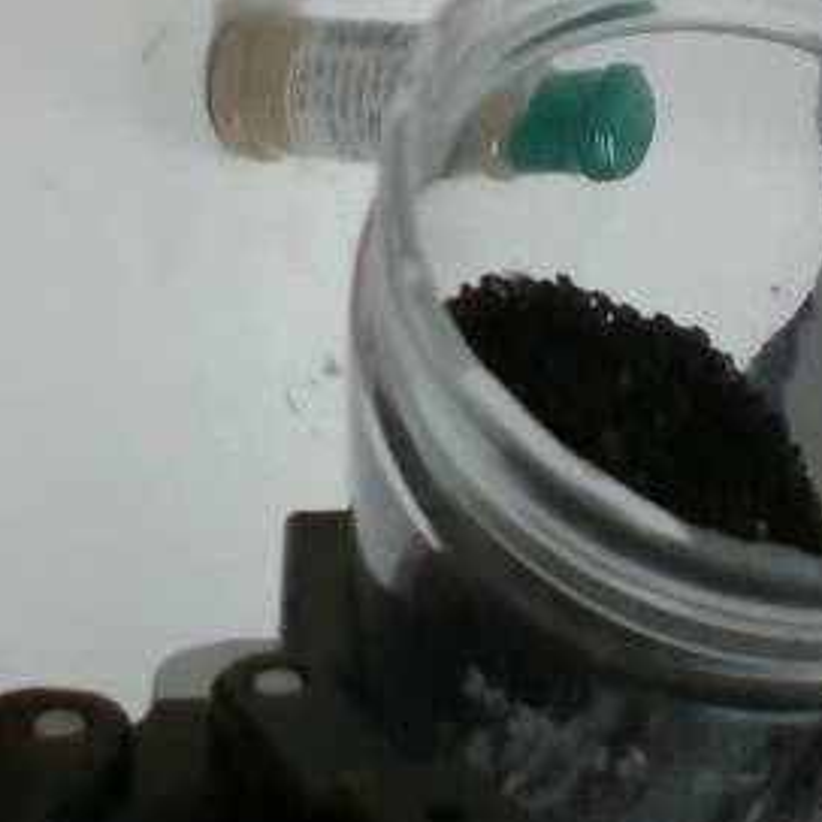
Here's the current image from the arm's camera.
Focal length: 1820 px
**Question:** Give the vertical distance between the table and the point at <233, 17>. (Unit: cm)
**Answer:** Around 0.0 centimeters

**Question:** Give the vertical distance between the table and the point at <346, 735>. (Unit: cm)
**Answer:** Around 20.6 centimeters

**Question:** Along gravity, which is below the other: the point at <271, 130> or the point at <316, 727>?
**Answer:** The point at <271, 130>

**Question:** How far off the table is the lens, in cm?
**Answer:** Around 27.3 centimeters

